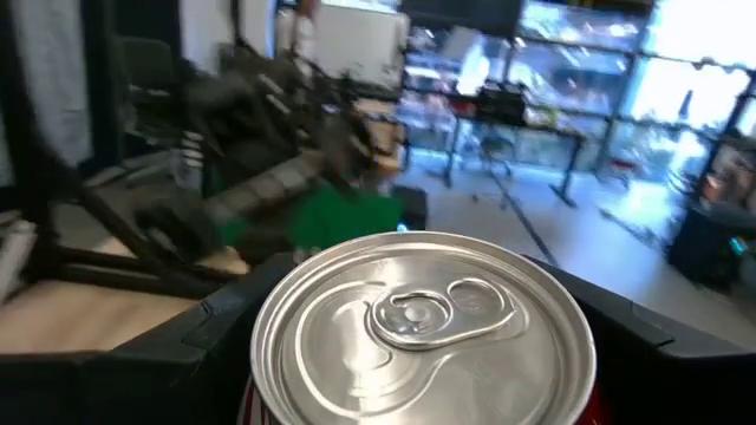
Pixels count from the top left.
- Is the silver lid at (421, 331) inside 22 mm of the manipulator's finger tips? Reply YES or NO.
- NO.
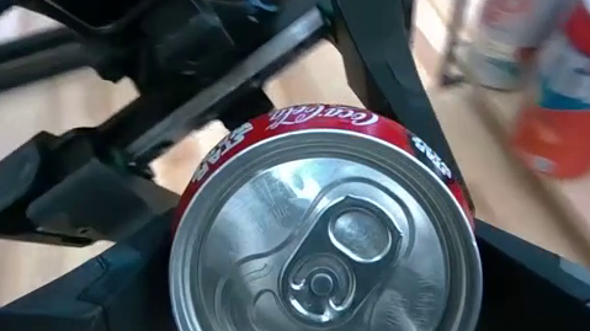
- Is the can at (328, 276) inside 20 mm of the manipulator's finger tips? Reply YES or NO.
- NO.
